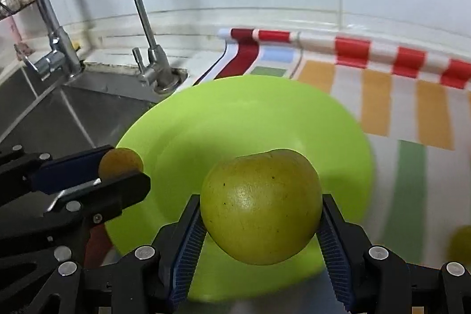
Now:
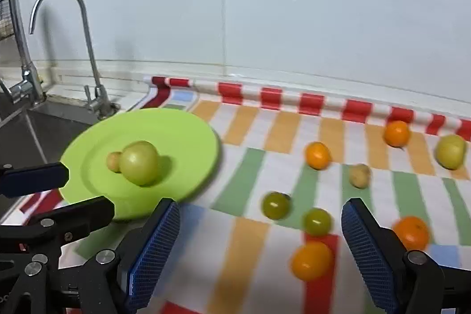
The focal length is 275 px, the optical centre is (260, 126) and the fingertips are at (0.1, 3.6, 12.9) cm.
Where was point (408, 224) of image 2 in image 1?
out of view
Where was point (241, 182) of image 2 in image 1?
[408, 200]
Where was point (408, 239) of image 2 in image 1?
out of view
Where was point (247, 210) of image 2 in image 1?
[426, 247]
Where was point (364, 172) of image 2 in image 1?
out of view
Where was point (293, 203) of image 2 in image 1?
out of view
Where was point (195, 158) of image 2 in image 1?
[337, 163]
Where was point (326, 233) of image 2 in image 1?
out of view
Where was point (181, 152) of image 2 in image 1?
[309, 147]
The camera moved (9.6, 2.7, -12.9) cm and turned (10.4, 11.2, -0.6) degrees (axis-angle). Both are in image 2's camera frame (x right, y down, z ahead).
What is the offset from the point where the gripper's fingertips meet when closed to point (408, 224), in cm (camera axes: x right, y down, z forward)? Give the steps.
In image 1: out of view, so can't triangulate
Depth by eye ≈ 21.9 cm
Right of the camera ≈ 13.8 cm
Down from the camera ≈ 9.2 cm
From the fingertips = (right, down, depth) - fingertips = (13.8, 9.2, 21.9) - (0.1, 3.6, 12.9) = (13.7, 5.6, 9.0) cm
Is that point where the fingertips would close? no
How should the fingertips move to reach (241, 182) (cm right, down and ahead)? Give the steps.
In image 1: (408, 200)
Lens distortion: too large to triangulate
Depth by eye ≈ 31.3 cm
Right of the camera = (x - centre x) × depth / focal length = (241 - 260) × 31.3 / 275 = -2.2 cm
Down from the camera = (y - centre y) × depth / focal length = (182 - 126) × 31.3 / 275 = 6.4 cm
From the fingertips = (right, down, depth) - fingertips = (-2.2, 6.4, 31.3) - (0.1, 3.6, 12.9) = (-2.3, 2.8, 18.4) cm
Is that point where the fingertips would close? no
